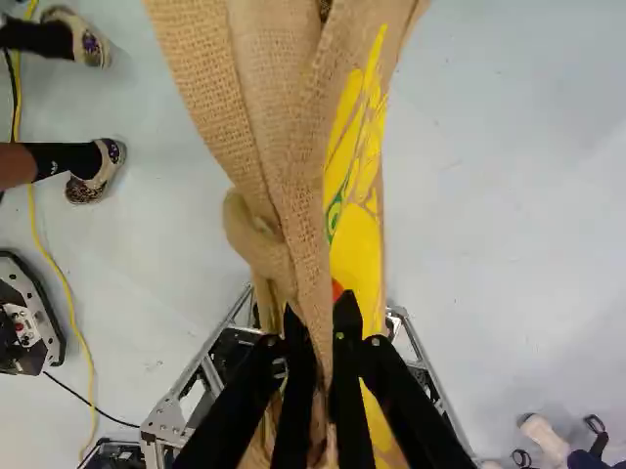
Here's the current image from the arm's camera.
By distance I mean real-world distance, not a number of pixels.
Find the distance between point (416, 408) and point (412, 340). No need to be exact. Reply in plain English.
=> Looks like 686 mm.
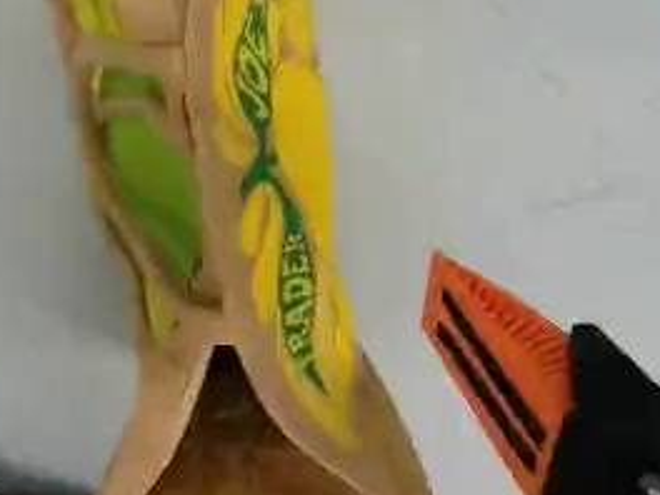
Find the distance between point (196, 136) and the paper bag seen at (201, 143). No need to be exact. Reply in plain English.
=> Looks like 5 mm.
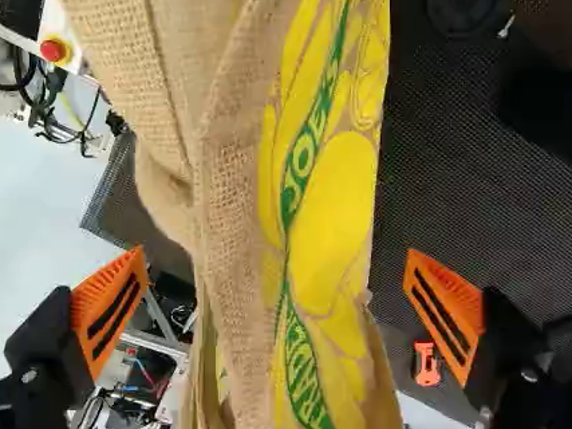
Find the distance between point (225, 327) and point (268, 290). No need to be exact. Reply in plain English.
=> Looks like 33 mm.
